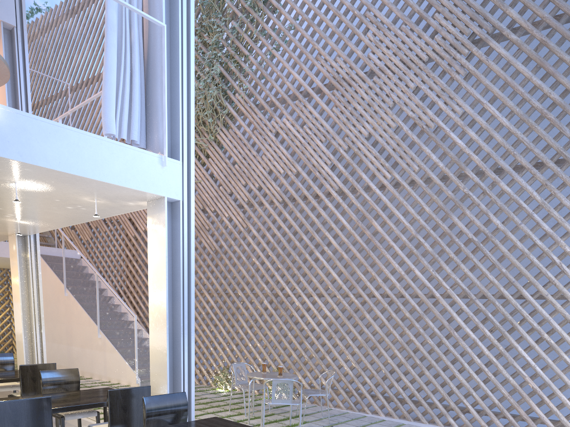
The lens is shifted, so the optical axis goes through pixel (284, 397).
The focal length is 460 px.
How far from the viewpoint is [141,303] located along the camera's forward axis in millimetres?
4991

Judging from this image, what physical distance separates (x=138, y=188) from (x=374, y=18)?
2.44 meters

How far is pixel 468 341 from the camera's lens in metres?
4.15

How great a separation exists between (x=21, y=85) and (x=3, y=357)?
6.14 ft

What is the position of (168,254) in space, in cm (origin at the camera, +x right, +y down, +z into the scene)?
(-55, -67, 214)

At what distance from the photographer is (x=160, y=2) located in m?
1.89

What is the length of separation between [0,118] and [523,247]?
272cm

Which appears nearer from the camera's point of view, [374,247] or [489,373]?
[489,373]

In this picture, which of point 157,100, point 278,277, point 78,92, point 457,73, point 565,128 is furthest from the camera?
point 78,92

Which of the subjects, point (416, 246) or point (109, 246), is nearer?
point (416, 246)

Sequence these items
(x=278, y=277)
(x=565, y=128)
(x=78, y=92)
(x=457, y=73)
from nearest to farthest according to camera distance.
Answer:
(x=565, y=128) < (x=457, y=73) < (x=278, y=277) < (x=78, y=92)

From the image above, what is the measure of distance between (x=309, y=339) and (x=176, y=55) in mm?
3583

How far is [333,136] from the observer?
343 cm

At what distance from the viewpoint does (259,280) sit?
4.01 metres

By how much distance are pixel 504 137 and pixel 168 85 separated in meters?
2.05

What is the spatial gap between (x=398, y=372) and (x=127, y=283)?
3.29m

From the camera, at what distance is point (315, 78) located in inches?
136

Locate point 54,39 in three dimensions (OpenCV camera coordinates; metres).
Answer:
(-2.72, -4.24, 5.42)

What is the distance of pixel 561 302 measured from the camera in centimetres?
363

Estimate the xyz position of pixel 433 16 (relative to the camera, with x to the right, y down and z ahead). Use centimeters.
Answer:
(96, -248, 298)

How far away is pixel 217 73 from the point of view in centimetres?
396

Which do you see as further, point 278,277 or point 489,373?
point 278,277

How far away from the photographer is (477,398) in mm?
3063
